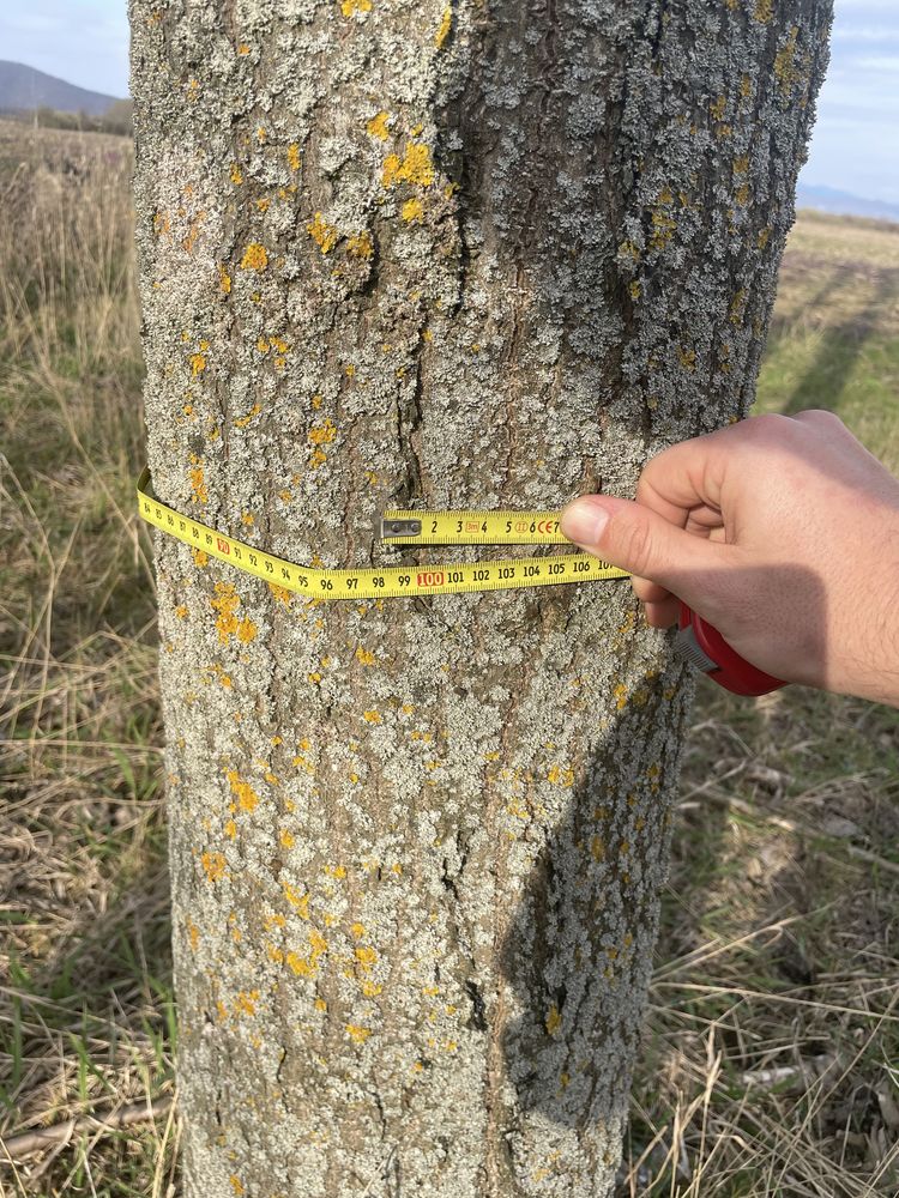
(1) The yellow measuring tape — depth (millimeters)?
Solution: 422
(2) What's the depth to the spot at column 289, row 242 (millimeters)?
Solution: 390
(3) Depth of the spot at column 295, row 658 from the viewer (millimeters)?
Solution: 446
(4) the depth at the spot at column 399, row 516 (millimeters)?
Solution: 421
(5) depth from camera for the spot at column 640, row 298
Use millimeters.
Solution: 409
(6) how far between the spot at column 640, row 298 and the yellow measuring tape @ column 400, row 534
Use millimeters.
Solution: 127
